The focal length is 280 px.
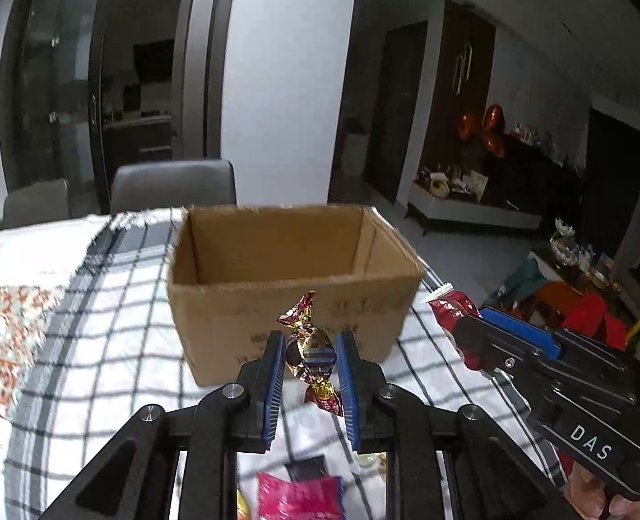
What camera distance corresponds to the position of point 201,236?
31.6 cm

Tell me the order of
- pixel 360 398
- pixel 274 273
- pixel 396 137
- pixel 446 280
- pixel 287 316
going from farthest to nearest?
pixel 396 137
pixel 446 280
pixel 274 273
pixel 287 316
pixel 360 398

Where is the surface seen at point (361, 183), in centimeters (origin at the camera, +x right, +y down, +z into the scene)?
(52.6, -97.5, 340.1)

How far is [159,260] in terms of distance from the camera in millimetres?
451

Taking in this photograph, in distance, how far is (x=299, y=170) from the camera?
142.8cm

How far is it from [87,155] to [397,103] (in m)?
2.905

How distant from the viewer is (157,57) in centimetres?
224.9

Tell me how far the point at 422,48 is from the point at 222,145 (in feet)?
7.404

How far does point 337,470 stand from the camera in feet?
0.700

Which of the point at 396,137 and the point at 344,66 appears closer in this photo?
the point at 344,66

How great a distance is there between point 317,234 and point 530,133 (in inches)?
134.96

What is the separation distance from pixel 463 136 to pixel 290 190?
1.822 m

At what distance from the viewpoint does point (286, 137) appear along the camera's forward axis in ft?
4.289

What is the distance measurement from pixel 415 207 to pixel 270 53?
74.98 inches

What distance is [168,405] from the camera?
0.789 feet

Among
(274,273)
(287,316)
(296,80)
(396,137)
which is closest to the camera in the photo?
(287,316)

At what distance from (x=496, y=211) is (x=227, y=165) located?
265.8cm

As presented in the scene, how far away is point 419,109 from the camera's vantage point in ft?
7.417

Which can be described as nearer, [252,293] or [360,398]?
[360,398]

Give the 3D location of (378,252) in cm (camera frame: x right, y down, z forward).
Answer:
(7.3, -0.9, 34.0)

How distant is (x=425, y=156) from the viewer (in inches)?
91.93

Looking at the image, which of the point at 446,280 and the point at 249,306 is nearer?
the point at 249,306

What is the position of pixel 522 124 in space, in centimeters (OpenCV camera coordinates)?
(229.2, -154.4, 222.9)
